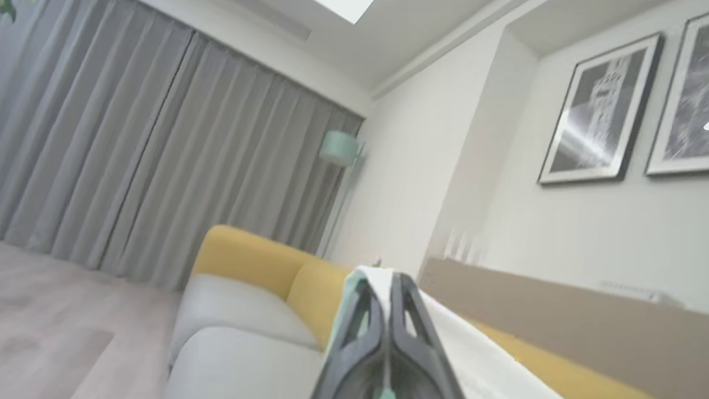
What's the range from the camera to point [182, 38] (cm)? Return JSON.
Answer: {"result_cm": 342.3}
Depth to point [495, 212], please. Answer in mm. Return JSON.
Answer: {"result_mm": 2021}
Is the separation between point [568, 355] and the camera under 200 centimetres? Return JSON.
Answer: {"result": true}
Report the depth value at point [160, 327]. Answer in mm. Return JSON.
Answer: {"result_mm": 2250}
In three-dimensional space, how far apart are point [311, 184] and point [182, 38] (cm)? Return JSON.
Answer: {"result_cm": 151.4}
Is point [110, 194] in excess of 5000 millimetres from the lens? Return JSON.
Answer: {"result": false}
